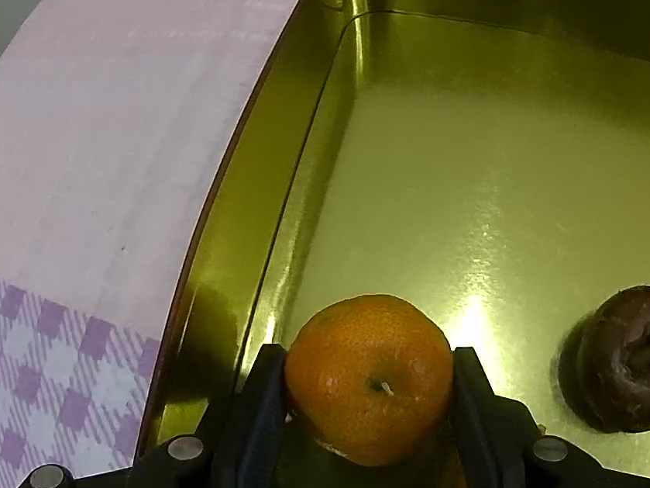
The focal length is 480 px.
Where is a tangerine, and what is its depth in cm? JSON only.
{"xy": [369, 368], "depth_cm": 9.8}
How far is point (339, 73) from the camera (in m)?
0.173
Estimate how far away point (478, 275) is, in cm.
14.2
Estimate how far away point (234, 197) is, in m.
0.112
